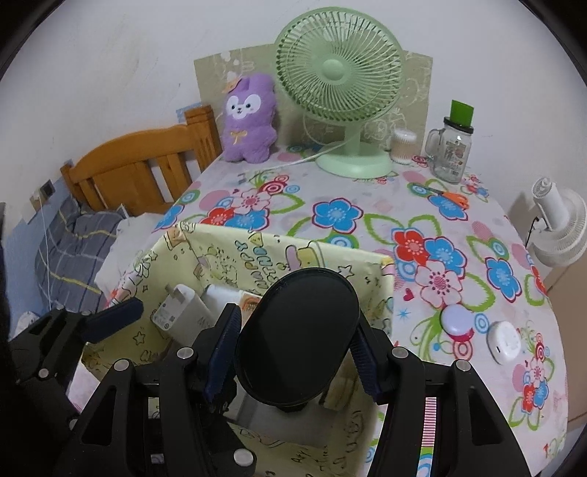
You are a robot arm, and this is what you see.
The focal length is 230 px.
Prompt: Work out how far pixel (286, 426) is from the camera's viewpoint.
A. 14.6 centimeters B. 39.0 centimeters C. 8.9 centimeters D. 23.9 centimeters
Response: A.

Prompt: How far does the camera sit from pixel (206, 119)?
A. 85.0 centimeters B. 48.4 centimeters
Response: B.

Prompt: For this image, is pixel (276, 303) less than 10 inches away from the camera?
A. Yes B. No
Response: A.

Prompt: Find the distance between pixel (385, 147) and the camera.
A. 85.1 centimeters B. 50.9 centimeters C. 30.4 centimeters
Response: B.

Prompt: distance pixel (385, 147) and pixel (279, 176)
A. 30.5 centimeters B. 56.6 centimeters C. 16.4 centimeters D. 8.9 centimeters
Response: A.

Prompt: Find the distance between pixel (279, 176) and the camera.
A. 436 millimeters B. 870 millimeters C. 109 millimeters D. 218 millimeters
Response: A.

